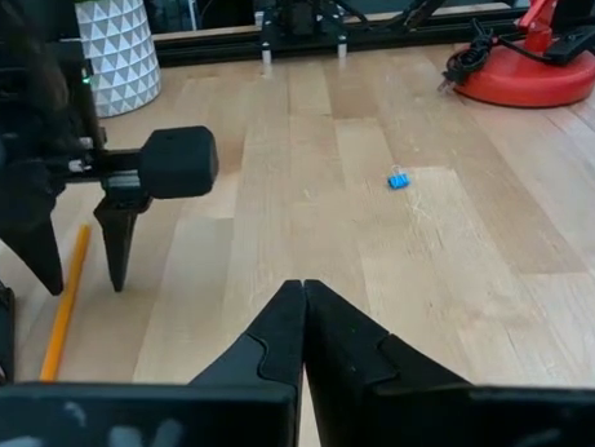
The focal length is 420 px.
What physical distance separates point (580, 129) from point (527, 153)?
0.241 feet

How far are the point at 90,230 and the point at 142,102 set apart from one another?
0.780 ft

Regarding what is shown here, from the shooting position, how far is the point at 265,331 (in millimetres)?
74

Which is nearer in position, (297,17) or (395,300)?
(395,300)

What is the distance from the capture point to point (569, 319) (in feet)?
0.845

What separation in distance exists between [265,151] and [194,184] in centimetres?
19.2

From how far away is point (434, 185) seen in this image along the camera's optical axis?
365 mm

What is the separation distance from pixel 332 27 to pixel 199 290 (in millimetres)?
489

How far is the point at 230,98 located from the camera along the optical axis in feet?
1.712

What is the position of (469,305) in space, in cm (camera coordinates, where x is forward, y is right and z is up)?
(26.7, 10.5, -5.1)

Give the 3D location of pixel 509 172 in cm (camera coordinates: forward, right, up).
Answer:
(37.4, 18.0, 4.3)

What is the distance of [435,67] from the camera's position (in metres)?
0.559

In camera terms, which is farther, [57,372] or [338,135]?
[338,135]

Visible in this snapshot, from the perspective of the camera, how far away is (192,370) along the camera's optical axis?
23.7cm

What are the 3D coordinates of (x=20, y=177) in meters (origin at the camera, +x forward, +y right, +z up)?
(0.175, -0.124, 0.020)

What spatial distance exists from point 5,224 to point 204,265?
13.7 cm

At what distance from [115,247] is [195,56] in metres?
0.447

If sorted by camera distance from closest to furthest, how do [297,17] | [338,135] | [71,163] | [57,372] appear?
[71,163] → [57,372] → [338,135] → [297,17]

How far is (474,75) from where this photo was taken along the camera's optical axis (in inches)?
18.57

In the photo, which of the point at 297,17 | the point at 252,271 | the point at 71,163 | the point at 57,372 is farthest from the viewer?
the point at 297,17

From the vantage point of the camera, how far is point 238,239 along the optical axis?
32.0cm

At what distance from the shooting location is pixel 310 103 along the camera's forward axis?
1.635 ft

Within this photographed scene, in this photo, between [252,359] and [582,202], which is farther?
[582,202]
